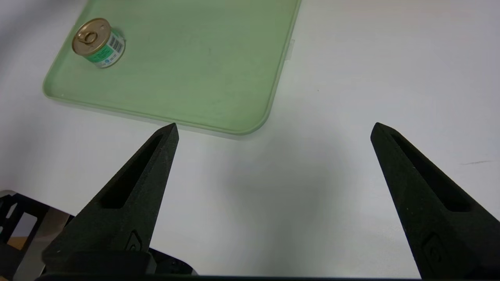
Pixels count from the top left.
- How broad is the small tin can at 98,43, in inches?
= 3.0
